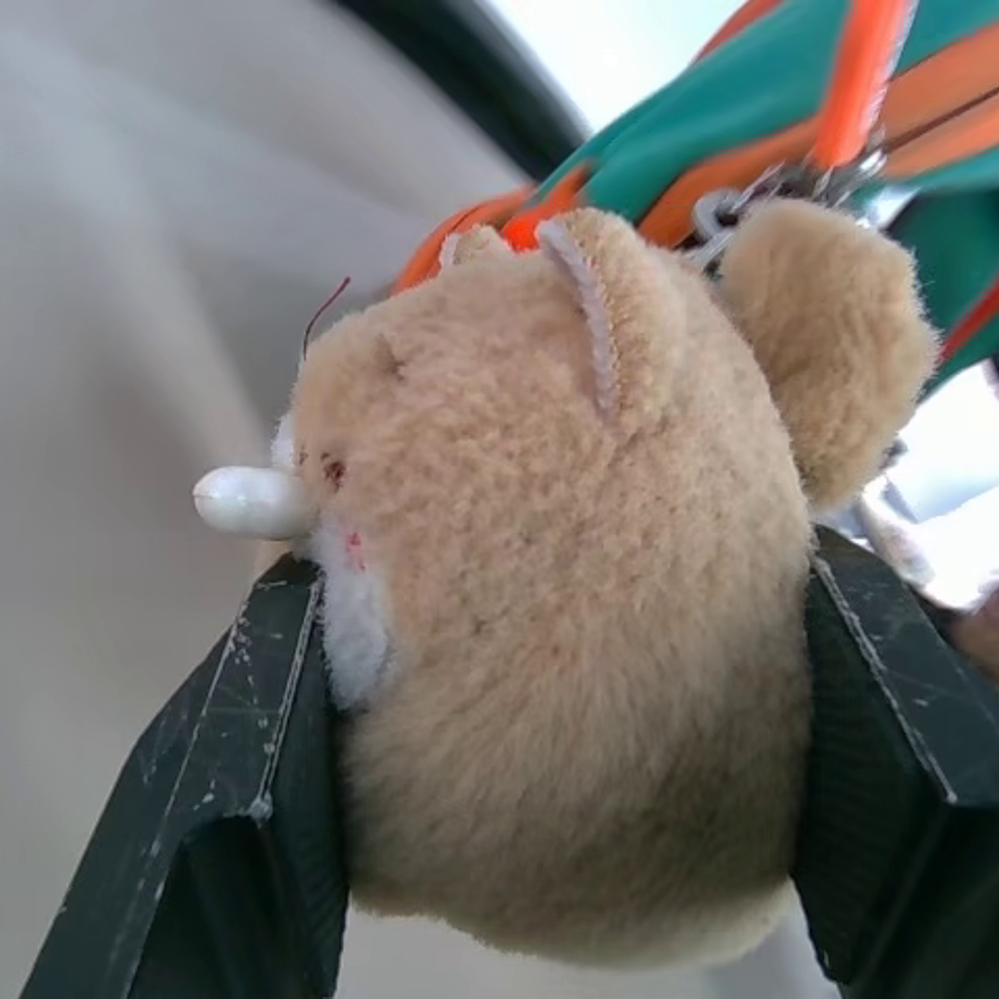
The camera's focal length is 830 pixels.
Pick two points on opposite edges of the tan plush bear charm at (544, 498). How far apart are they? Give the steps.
True size ≈ 6.9 cm
Opposite edges: (431, 917), (620, 220)
Size in the image = √((620 - 431)² + (917 - 220)²) = 722 px
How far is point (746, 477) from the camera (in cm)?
7.4
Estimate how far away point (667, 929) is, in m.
0.074
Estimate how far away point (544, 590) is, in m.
0.071
